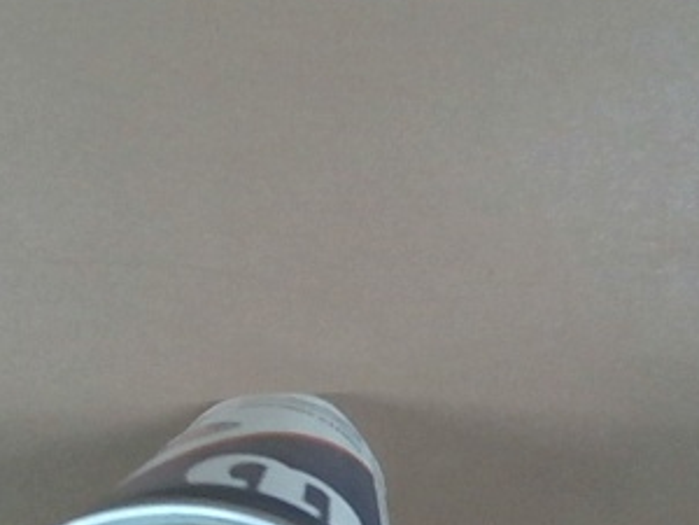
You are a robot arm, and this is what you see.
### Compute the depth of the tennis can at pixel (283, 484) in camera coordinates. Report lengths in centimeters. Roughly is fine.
18 centimeters

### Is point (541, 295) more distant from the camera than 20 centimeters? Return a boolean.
true

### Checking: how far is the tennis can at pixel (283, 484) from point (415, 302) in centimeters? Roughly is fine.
15 centimeters

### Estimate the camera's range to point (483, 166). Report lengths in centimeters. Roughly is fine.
33 centimeters

